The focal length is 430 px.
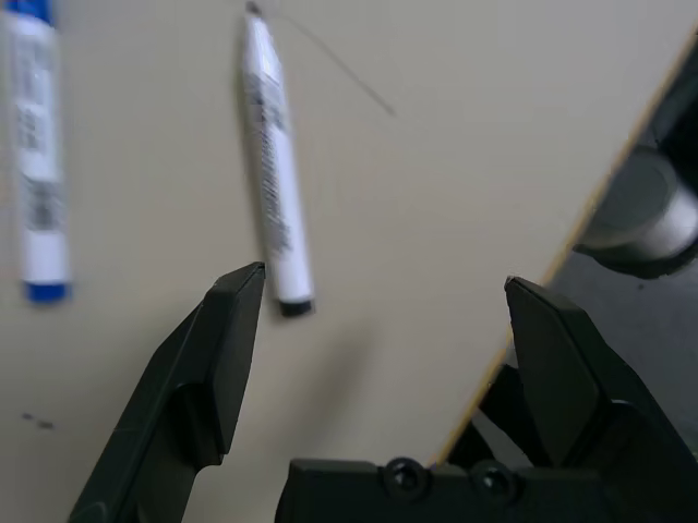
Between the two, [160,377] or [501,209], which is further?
[501,209]

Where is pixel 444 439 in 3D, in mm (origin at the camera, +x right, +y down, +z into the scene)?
(49, 88, 207)

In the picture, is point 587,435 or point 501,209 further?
point 501,209

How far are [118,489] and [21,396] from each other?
0.158 metres

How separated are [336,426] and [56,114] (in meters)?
0.172

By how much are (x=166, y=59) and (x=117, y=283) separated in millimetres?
89

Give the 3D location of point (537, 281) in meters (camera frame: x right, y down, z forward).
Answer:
(0.089, 0.010, 0.194)

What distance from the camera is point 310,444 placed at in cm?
19.9

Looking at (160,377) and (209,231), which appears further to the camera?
(209,231)

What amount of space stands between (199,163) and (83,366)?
0.322 ft

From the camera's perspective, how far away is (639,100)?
0.184 m

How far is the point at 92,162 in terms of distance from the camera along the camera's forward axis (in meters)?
0.164

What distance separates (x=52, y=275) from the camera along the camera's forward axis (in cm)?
16.7

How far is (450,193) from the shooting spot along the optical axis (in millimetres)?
182

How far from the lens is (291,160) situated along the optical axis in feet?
0.563

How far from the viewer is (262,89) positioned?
164 millimetres

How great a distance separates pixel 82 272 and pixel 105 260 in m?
0.010

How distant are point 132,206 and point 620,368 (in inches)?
6.56

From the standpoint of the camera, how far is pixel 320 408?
196 mm

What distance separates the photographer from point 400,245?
0.184 meters

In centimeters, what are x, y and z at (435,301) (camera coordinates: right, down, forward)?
(4.1, 1.8, 19.1)
